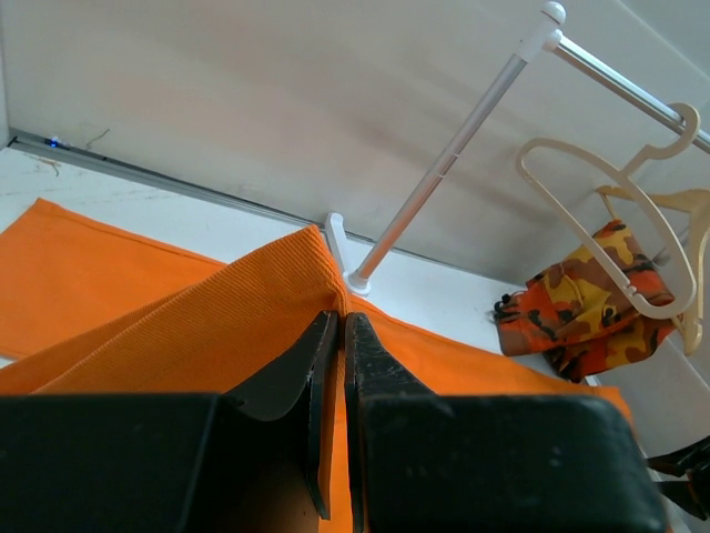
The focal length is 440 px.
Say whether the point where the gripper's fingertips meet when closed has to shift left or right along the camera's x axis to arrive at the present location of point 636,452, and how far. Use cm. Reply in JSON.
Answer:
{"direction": "right", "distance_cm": 2.6}

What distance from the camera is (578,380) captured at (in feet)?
2.73

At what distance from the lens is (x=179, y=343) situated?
0.15 metres

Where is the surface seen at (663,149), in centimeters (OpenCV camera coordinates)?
(43.5, -17.5, 61.0)

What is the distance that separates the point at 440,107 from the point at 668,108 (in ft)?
1.08

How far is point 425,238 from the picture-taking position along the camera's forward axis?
0.95 meters

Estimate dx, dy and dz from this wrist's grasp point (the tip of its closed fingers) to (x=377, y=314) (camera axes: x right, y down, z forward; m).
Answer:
(0.038, 0.052, 0.553)

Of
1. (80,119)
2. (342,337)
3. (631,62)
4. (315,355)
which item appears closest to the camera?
(315,355)

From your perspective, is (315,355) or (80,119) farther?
(80,119)

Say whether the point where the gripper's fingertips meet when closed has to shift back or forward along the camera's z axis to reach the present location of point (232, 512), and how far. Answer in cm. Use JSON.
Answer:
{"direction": "back", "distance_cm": 10.7}

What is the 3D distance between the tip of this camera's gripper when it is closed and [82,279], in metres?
0.50

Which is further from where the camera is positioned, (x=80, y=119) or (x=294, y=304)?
(x=80, y=119)

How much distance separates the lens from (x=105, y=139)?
681 mm

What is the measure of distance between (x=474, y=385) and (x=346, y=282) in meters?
0.27

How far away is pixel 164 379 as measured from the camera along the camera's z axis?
0.16m

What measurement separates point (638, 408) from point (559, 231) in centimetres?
40.8

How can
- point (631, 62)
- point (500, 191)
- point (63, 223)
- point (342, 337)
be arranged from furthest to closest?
point (500, 191) → point (631, 62) → point (63, 223) → point (342, 337)

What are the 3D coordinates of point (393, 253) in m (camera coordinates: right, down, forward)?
(0.073, -0.039, 0.901)

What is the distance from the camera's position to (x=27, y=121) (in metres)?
0.64

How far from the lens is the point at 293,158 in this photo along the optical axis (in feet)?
2.50

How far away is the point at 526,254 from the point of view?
3.444 feet

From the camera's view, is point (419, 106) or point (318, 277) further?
point (419, 106)

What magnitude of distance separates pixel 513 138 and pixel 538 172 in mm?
113

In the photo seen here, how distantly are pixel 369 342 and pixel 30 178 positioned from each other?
0.69 m

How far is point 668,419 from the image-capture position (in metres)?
0.82

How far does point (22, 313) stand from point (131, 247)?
0.16 meters

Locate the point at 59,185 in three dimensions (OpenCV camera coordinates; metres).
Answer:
(-0.429, -0.124, 0.616)
